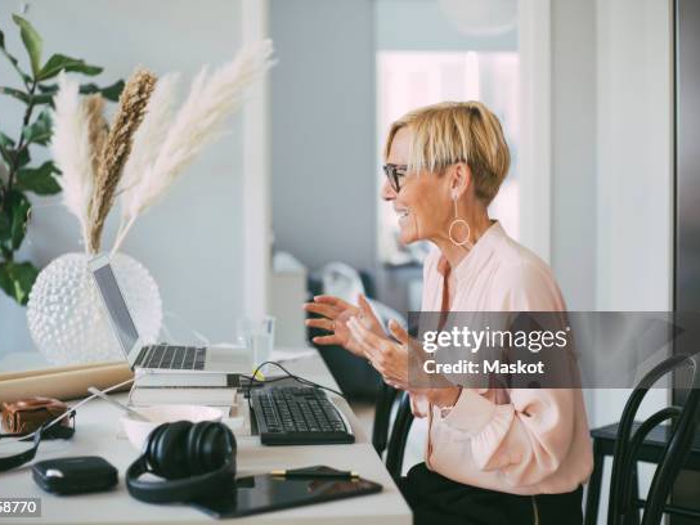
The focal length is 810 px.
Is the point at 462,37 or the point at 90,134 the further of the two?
the point at 462,37

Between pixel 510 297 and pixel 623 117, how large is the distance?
181cm

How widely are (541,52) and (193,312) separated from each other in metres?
1.60

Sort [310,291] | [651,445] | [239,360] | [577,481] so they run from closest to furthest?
[577,481]
[239,360]
[651,445]
[310,291]

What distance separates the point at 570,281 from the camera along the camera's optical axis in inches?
123

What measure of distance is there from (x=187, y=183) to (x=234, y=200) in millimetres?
170

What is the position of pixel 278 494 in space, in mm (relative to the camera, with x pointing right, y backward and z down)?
(-93, -1046, 302)

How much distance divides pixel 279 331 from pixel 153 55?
5.50 feet

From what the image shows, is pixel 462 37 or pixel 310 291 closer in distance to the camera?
pixel 310 291

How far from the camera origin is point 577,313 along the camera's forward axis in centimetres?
313

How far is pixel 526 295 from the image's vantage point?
4.59 feet

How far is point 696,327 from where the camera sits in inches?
96.2

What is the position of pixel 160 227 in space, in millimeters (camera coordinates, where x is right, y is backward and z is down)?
(-645, -2734, -120)

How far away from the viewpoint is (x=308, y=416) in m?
1.50

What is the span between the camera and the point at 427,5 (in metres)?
6.55

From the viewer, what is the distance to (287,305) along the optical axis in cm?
411

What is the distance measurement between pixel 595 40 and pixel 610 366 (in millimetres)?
1235

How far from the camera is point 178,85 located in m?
2.73

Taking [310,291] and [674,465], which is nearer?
[674,465]

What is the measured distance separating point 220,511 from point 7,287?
1.78 m

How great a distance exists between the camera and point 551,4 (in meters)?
3.02

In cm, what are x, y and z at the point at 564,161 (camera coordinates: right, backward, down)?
(81, -308, -38)

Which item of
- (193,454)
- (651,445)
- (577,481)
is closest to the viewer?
(193,454)
